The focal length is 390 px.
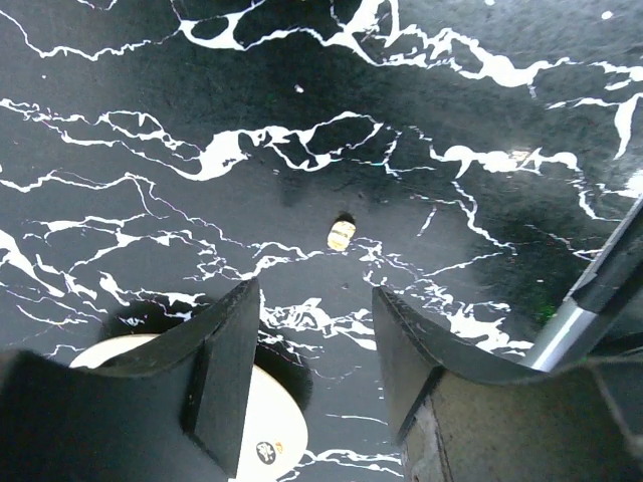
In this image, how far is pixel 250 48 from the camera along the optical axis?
143 mm

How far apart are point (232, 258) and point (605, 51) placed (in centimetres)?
17.1

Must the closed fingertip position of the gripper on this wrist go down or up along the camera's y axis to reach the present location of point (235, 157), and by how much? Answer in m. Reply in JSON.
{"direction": "up", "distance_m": 0.056}

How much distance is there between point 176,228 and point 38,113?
72 millimetres

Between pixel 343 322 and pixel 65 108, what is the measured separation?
0.530 feet

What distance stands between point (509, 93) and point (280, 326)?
0.509 feet

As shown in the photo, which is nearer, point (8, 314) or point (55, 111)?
point (55, 111)

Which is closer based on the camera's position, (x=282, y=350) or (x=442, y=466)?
(x=442, y=466)

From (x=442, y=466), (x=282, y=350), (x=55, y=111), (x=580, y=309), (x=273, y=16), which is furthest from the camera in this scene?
(x=282, y=350)

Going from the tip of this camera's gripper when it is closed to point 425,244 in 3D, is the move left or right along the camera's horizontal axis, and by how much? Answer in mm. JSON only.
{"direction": "right", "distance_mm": 49}

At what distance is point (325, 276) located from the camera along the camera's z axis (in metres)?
0.196

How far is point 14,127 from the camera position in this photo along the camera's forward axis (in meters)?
0.166

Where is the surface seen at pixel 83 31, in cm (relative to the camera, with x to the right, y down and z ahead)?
(-8.9, -7.9, 14.4)

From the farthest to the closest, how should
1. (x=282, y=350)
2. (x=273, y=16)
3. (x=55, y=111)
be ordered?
(x=282, y=350) > (x=55, y=111) > (x=273, y=16)

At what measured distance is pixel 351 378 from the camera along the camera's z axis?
234 mm

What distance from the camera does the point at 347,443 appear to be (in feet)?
0.889

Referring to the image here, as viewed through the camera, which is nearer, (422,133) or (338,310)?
(422,133)

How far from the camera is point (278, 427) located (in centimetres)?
25.2

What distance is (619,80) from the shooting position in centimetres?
13.9

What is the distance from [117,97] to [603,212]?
0.208 meters

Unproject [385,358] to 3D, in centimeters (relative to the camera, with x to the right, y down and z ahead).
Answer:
(2.0, 3.6, 12.4)

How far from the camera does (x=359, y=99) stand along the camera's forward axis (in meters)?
0.150

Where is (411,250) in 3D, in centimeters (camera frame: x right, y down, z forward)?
(4.1, 0.3, 18.4)

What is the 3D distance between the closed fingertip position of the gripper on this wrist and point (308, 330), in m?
0.073

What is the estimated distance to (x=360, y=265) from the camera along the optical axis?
190mm

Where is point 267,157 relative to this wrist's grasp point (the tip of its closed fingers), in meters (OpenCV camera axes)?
(-0.021, -0.056, 0.015)
